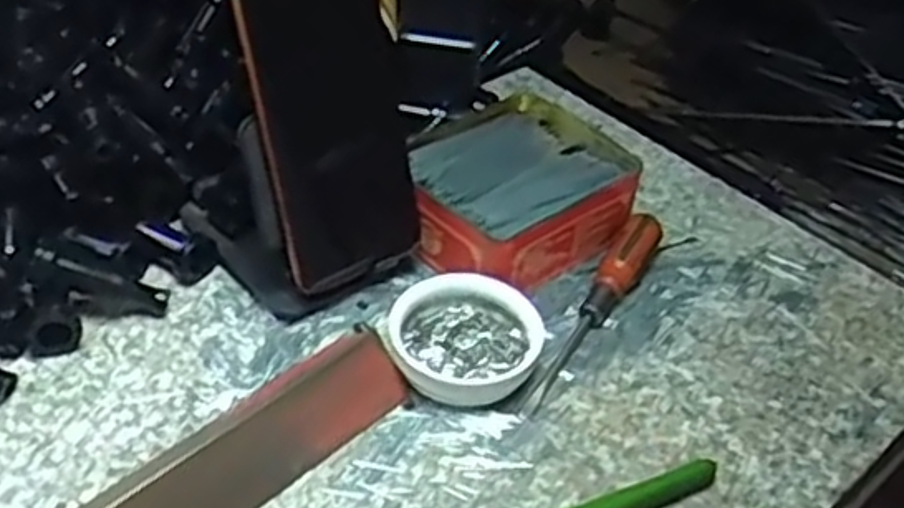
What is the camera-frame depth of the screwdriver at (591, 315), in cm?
53.5
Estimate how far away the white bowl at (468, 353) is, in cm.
49.8
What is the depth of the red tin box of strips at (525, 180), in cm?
58.3
